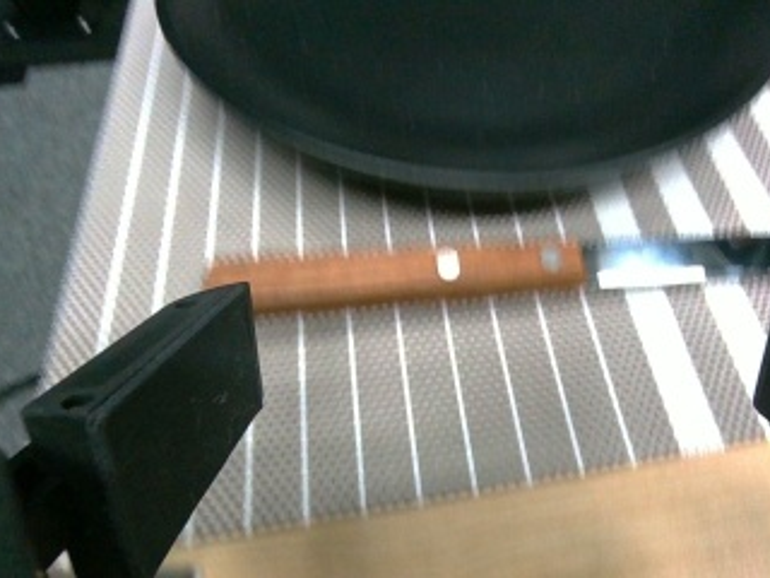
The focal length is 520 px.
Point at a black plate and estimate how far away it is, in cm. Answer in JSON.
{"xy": [475, 95], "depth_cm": 17.4}
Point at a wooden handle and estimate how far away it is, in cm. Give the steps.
Pixel: (309, 282)
Edges: (393, 253), (396, 299)
Apparent size = √((396 - 393)² + (299 - 253)²) = 46 px
Physical size ≈ 1.2 cm
Distance from the camera = focal length × physical size / apparent size = 520 × 1.2 / 46 = 13.6 cm
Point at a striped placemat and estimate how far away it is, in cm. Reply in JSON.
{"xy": [436, 400], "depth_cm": 13.0}
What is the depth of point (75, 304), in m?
0.140
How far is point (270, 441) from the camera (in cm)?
12.5
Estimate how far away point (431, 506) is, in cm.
11.9
